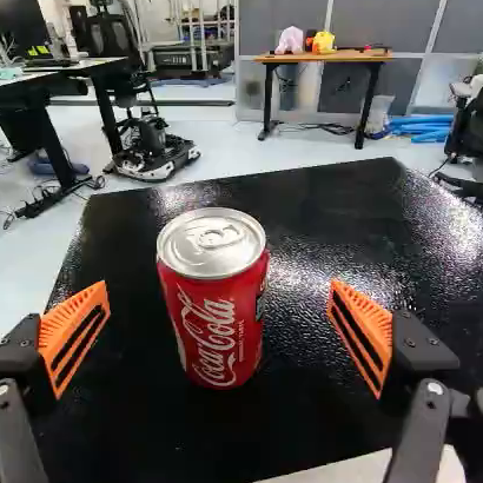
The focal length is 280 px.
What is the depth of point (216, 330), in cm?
14.5
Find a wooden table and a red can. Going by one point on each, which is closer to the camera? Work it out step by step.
Wooden table: pixel (333, 57), depth ~ 210.9 cm
Red can: pixel (216, 315), depth ~ 13.8 cm
Comparison: 13.8 < 210.9
Closer to the camera: red can
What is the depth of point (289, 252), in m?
0.28
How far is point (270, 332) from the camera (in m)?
0.21
